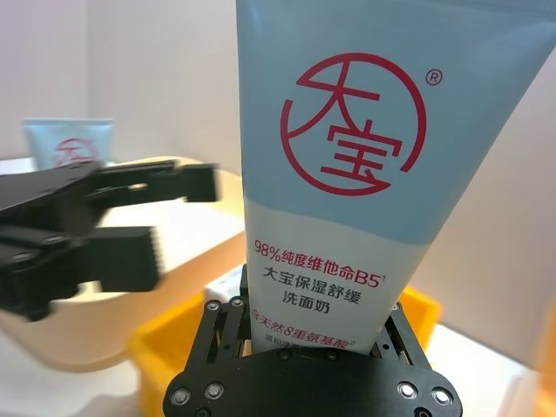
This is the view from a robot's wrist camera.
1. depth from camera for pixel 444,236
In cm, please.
Estimated at 41.0 cm.
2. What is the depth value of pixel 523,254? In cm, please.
Its depth is about 36.9 cm.
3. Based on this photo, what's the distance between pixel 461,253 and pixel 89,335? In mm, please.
Estimated: 391 mm.
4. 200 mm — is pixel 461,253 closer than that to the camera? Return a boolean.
false
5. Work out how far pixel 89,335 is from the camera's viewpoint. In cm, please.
Somewhere near 26.9 cm.
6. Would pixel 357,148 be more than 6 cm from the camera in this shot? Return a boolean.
true
